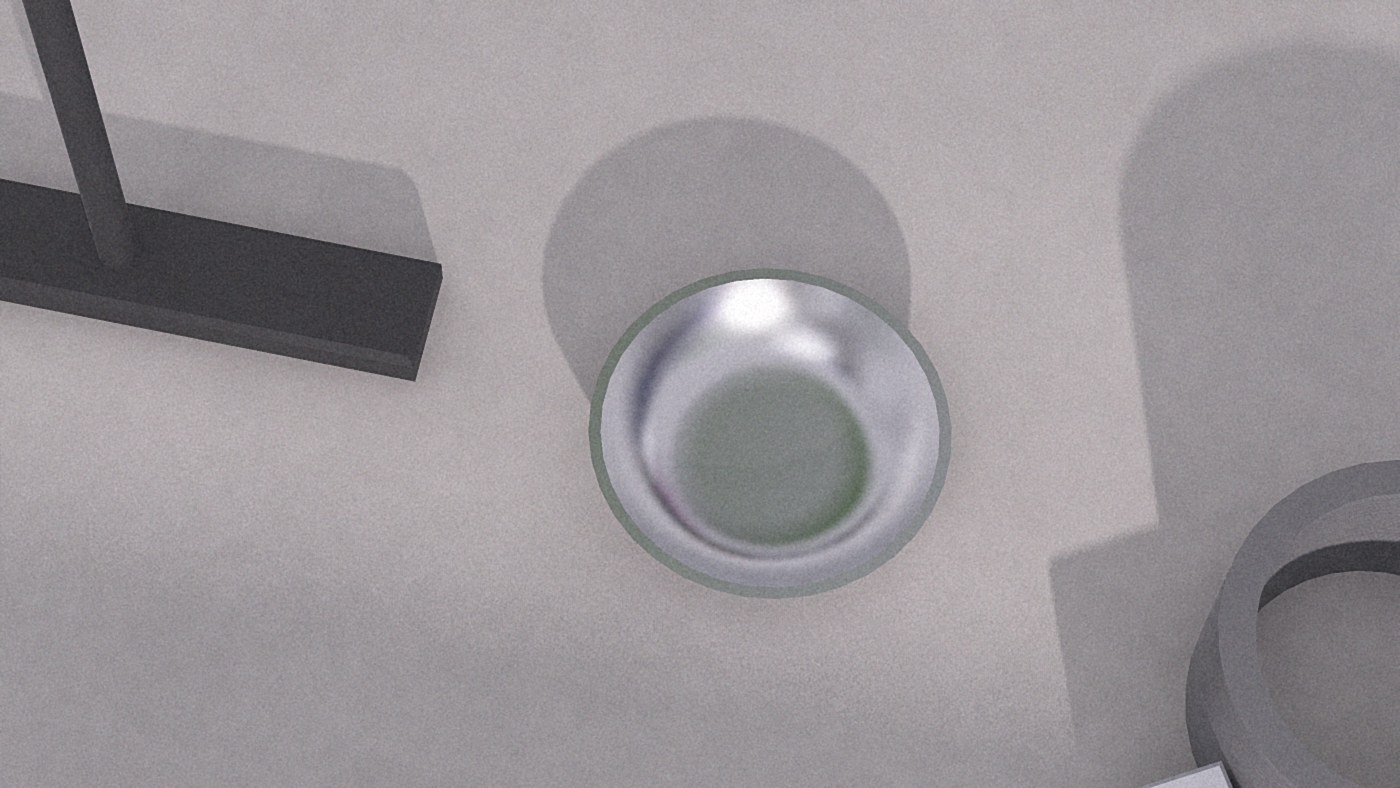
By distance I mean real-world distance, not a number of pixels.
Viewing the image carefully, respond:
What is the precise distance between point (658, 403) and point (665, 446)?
0.011 m

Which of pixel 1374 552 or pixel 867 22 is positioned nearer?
pixel 1374 552

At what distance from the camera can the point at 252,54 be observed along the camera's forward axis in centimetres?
86.9

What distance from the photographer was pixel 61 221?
0.833 m

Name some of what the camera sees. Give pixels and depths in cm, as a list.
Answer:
- bowl [770,433]: 82.2 cm

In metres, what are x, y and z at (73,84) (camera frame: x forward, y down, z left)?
(0.746, -0.070, 0.142)

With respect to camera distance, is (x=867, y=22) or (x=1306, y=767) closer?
(x=1306, y=767)

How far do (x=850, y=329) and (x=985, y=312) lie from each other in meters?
0.040

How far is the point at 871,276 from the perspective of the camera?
846 millimetres

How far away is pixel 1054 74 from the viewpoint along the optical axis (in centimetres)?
87.3

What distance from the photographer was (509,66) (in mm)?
870

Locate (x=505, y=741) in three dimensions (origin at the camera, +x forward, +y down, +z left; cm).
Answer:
(79.0, 8.3, 4.7)

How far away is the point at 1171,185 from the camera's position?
0.860 meters

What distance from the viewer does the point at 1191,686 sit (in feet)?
2.593

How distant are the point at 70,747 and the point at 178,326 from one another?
0.111 meters

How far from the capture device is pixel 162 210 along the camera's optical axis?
83.7 centimetres

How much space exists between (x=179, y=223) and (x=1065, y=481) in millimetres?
233

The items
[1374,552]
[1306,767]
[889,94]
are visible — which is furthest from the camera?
[889,94]
